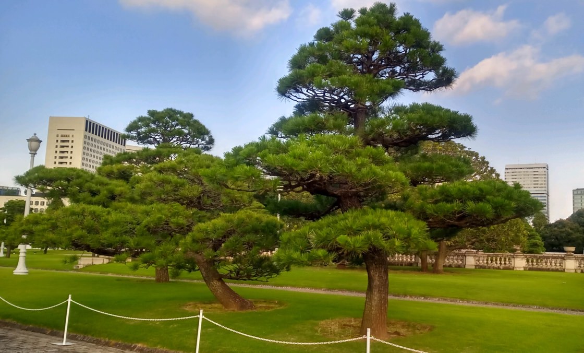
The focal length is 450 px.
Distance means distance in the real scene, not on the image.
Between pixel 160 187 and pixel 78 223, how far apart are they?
70.0 inches

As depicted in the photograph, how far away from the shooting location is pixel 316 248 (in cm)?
667

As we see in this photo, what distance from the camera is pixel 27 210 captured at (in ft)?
64.5

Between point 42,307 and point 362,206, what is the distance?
8842 mm

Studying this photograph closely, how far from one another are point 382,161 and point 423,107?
1.63 meters

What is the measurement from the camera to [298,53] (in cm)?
944

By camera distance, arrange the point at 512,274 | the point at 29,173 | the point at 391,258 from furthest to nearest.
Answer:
1. the point at 391,258
2. the point at 512,274
3. the point at 29,173

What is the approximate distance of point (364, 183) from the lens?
23.4 ft

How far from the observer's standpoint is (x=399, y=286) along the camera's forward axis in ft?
59.5

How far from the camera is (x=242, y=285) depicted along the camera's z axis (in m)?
19.0

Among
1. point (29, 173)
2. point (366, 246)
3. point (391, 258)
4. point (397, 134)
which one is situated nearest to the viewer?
point (366, 246)

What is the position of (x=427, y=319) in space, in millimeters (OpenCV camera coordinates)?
(3158, 3316, 10578)

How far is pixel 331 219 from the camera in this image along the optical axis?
7105mm

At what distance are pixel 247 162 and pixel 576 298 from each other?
1353cm

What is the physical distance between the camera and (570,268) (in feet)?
89.8

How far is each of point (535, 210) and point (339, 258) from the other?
3.33 m

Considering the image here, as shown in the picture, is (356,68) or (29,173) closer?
(356,68)

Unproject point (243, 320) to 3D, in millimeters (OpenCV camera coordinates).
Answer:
(-1083, 3239, 10219)

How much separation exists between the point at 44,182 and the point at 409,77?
12249 millimetres

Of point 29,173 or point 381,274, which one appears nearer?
point 381,274

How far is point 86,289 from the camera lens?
51.9ft

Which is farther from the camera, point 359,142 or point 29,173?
point 29,173

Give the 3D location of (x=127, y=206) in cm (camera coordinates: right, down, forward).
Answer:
(-367, 66, 1016)
